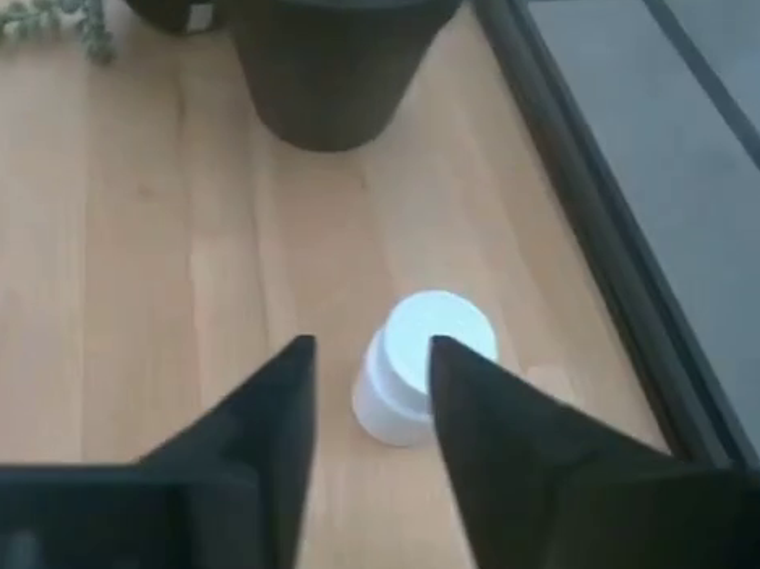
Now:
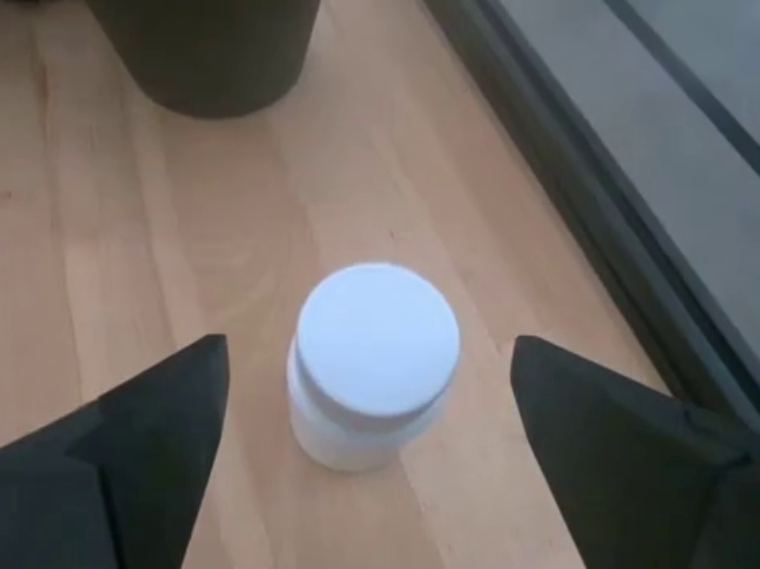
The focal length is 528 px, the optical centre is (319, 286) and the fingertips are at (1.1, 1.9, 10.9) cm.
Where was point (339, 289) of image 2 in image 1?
[418, 313]
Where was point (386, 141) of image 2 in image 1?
[454, 189]
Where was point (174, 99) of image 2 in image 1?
[287, 130]
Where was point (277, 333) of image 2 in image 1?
[354, 335]
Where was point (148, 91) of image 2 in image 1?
[266, 121]
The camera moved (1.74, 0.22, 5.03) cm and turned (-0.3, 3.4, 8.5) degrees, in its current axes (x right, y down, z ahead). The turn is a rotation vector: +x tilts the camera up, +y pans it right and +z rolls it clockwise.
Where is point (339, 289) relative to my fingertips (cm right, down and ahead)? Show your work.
Match in image 1: (418, 313)
Lens distortion: small
Without the rotation = (418, 313) rotated by (0.3, -3.4, -8.5) degrees = (389, 298)
Disparity in x = 389 - 339 = 50 px
Pixels from centre = 389 - 319 = 70 px
Depth = (focal length × move right - pixels from centre × move ahead) / disparity = (528 × 1.74 - 70 × 5.03) / 50 = (918.72 - 352.1) / 50 = 566.62 / 50 = 11.3 cm
Right of the camera = (x - centre x) × depth / focal length = (339 - 319) × 11.3 / 528 = 0.4 cm
Down from the camera = (y - centre y) × depth / focal length = (289 - 286) × 11.3 / 528 = 0.1 cm
Offset = (right, down, depth) - fingertips = (0.4, 0.1, 11.3) - (1.1, 1.9, 10.9) = (-0.7, -1.8, 0.4) cm
Would closing now pinch that exact spot? maybe
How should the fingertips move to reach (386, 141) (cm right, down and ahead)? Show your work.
Match in image 1: (454, 189)
Lens distortion: small
Without the rotation = (454, 189) rotated by (0.3, -3.4, -8.5) degrees = (406, 171)
Disparity in y = 171 - 141 = 30 px
Pixels from centre = 171 - 286 = -115 px
Depth = (focal length × move down - pixels from centre × move ahead) / disparity = (528 × 0.22 - (-115) × 5.03) / 30 = (116.16 - (-578.45)) / 30 = 694.61 / 30 = 23.2 cm
Right of the camera = (x - centre x) × depth / focal length = (386 - 319) × 23.2 / 528 = 2.9 cm
Down from the camera = (y - centre y) × depth / focal length = (141 - 286) × 23.2 / 528 = -6.4 cm
Offset = (right, down, depth) - fingertips = (2.9, -6.4, 23.2) - (1.1, 1.9, 10.9) = (1.8, -8.3, 12.3) cm
Would closing now pinch that exact spot? no
